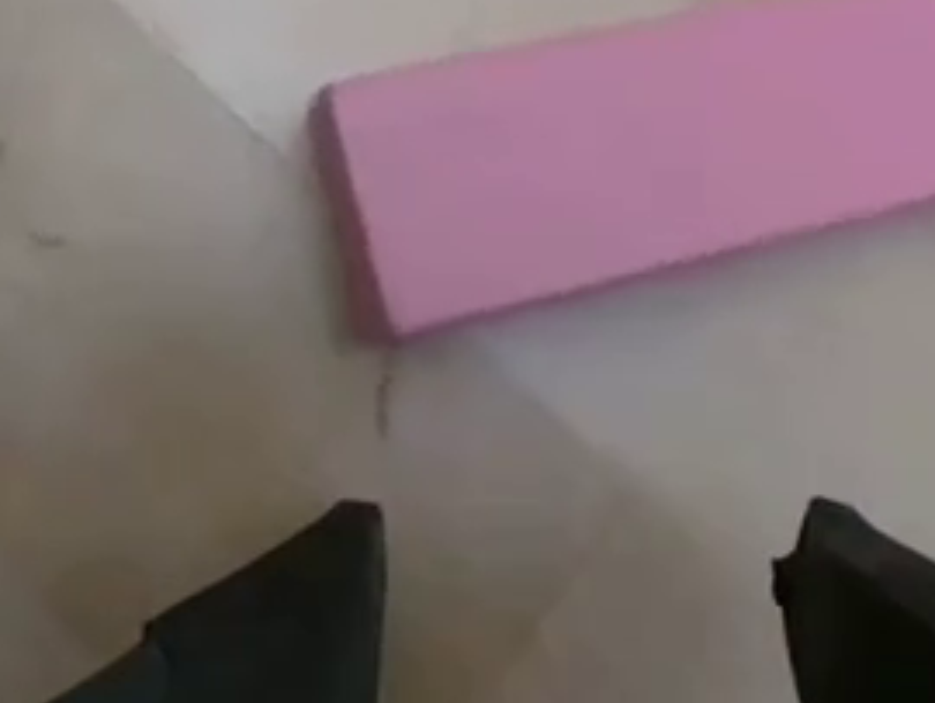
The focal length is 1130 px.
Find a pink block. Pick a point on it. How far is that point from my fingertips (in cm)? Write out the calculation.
Where the fingertips would meet: at (596, 540), depth ≈ 10.9 cm
Pink block: at (687, 140), depth ≈ 10.9 cm
Ahead = object depth - fingertip depth = 10.9 - 10.9 = 0.0 cm
Right of the fingertips ≈ 0.9 cm
Down from the fingertips ≈ -3.9 cm
Straight-line distance = √(ahead² + right² + down²) = √(0.0² + 0.9² + (-3.9)²) = 4.0 cm
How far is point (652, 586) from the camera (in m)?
0.119
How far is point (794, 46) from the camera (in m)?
0.112
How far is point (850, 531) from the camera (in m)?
0.098
